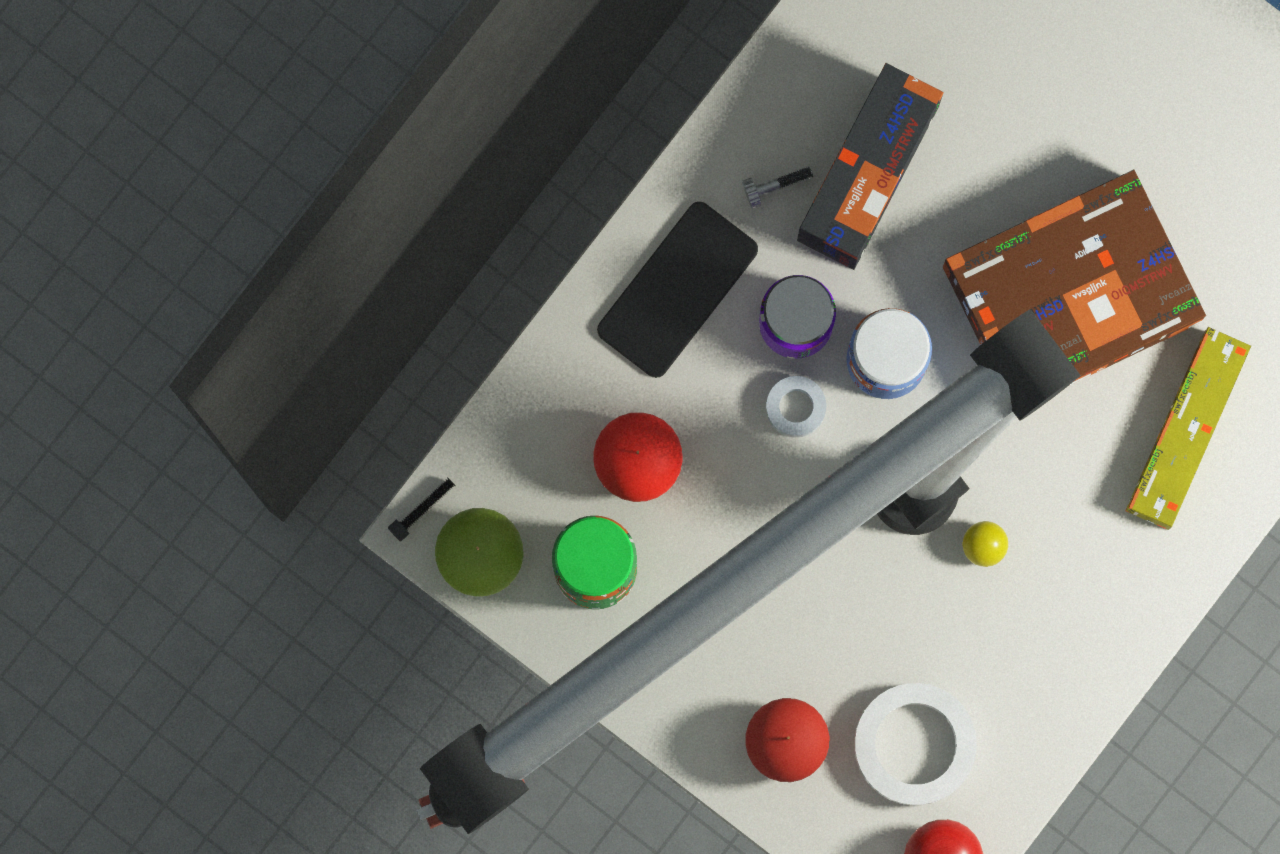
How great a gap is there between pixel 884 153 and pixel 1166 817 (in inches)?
42.53

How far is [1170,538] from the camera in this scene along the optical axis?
500.2cm

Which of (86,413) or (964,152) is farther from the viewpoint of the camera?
(86,413)

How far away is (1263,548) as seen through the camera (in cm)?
575.7

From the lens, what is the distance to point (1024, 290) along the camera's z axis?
16.290ft

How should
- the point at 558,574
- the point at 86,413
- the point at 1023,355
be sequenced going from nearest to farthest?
the point at 1023,355 → the point at 558,574 → the point at 86,413

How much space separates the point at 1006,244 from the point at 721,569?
713 mm

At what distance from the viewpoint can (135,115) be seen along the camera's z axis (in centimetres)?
580.8

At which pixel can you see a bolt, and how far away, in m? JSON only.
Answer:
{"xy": [413, 516], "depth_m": 4.992}

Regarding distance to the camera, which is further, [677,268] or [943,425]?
[677,268]

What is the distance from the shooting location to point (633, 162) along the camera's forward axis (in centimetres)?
580.2

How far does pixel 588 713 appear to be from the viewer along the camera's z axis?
172.84 inches

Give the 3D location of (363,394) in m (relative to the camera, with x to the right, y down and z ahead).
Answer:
(-0.291, -0.034, 5.622)

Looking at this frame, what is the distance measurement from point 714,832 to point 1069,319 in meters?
0.98

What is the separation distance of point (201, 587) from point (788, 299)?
1065mm

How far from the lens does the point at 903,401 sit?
5.01 m

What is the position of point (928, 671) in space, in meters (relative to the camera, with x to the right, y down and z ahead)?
(0.269, 0.228, 4.989)

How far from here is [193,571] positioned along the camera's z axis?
5756 millimetres
